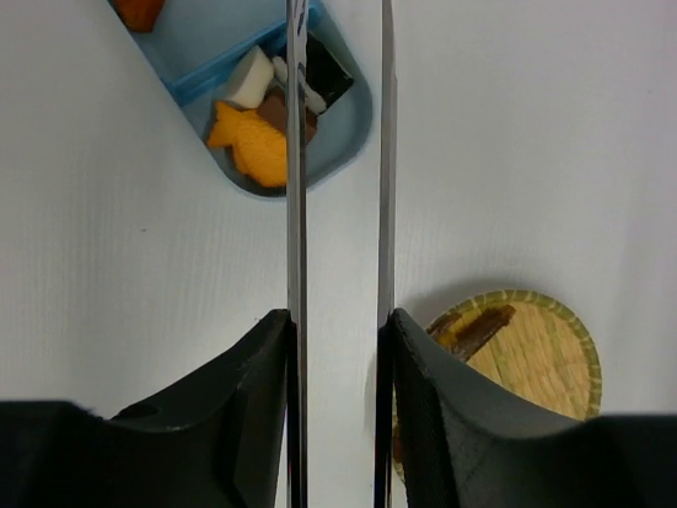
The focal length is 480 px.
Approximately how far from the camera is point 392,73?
1.052 feet

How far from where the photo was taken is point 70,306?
11.43 inches

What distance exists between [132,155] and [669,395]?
47.4 centimetres

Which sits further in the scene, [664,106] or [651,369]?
[651,369]

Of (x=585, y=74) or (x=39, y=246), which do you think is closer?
(x=39, y=246)

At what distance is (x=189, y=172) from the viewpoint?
0.975 feet

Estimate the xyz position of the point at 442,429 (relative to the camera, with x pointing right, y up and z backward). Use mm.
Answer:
(16, -26, -72)

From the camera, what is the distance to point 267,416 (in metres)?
0.106

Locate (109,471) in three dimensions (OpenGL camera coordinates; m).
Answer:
(-0.021, -0.020, -0.044)

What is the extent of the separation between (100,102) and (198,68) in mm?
70

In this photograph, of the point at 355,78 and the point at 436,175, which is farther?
the point at 436,175

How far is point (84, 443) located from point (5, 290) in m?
0.299

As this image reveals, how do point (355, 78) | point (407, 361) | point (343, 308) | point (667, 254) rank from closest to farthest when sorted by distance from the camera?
point (407, 361) < point (355, 78) < point (343, 308) < point (667, 254)

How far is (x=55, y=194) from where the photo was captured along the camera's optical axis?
0.280 metres

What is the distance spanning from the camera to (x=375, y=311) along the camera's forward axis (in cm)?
34.0

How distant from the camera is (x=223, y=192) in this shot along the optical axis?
304mm

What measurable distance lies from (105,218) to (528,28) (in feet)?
1.031

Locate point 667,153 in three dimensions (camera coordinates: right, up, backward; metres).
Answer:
(0.265, 0.081, -0.385)

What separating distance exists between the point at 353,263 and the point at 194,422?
0.269 m

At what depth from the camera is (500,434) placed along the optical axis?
0.153 ft

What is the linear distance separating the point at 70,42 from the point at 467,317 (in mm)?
301

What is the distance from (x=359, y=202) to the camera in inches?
12.86

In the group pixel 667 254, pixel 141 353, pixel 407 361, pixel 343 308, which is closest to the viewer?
pixel 407 361
